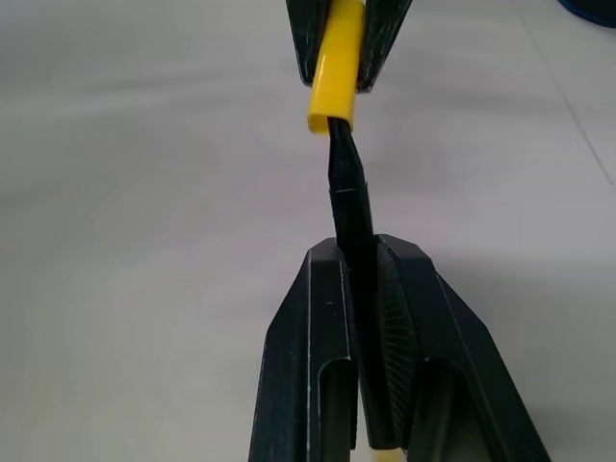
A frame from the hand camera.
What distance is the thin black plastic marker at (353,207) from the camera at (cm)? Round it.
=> Around 9 centimeters
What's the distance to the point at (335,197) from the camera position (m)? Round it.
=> Around 0.09 meters
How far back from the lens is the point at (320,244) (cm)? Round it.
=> Around 9 centimeters
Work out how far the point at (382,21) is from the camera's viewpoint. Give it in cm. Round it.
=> Around 10 centimeters
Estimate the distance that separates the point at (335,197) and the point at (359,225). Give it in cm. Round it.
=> Around 1 centimeter
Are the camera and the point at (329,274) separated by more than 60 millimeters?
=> Yes
